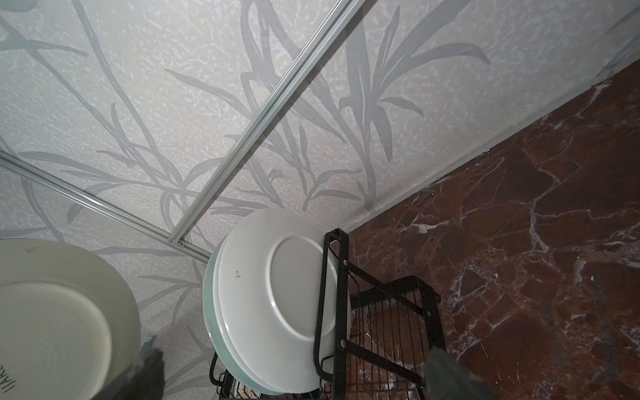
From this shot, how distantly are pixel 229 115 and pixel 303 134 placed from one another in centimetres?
17.5

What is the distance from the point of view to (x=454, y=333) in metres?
0.446

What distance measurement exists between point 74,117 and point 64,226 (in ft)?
1.129

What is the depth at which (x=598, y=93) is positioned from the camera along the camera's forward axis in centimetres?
47.3

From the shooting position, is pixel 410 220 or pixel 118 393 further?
pixel 410 220

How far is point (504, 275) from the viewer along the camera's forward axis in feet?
1.433

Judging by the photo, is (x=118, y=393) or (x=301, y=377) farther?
(x=301, y=377)

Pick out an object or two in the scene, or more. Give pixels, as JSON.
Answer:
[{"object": "held plate", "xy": [21, 319]}]

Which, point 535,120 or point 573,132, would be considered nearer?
point 573,132

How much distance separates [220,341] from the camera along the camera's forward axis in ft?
0.824

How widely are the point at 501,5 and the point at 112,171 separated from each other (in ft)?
3.120

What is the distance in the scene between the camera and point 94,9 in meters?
0.446

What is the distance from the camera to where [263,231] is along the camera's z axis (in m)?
0.294

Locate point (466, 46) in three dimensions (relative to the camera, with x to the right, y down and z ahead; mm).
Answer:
(248, -244, 488)

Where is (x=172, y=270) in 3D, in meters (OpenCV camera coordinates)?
(-0.535, 0.237, 0.885)

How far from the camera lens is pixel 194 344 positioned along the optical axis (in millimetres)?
831

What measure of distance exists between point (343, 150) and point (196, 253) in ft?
2.261

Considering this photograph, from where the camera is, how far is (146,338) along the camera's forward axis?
0.683 meters
